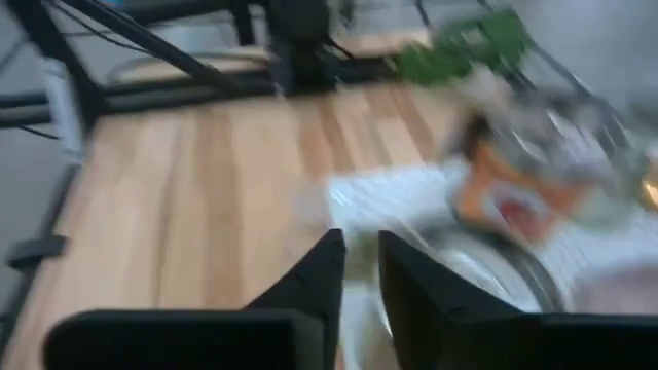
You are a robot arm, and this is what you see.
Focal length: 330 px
(1) Let me know the depth of point (33, 270). Report lengths in inches. Round it.
Solution: Around 15 inches.
(2) Does the camera see point (620, 255) from a shorter distance than point (10, 318)?
Solution: Yes.
(3) Of point (161, 98) and point (140, 282), which one is farther from the camera?
Solution: Point (161, 98).
(4) In three-dimensional space, how far apart are point (140, 282) and point (10, 318) in inches? Round it.
Solution: Around 5 inches.
(5) I want to know how far point (64, 20) is from the camera. Report lengths in inches. Round it.
Solution: Around 18 inches.
